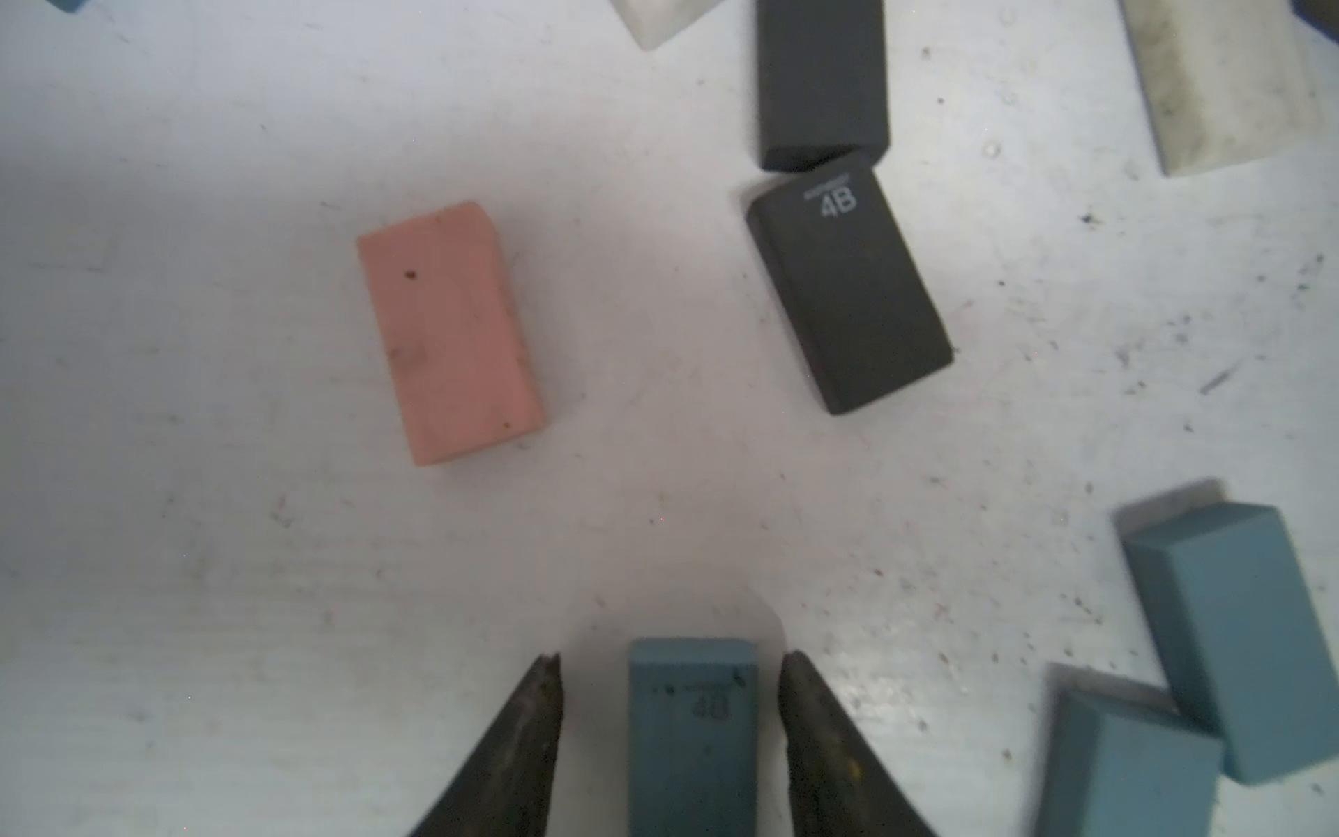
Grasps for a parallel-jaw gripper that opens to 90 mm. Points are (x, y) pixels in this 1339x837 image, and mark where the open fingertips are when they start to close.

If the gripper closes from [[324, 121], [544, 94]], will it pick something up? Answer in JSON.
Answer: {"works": false, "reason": "misses"}

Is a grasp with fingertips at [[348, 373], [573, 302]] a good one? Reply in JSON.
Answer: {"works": true}

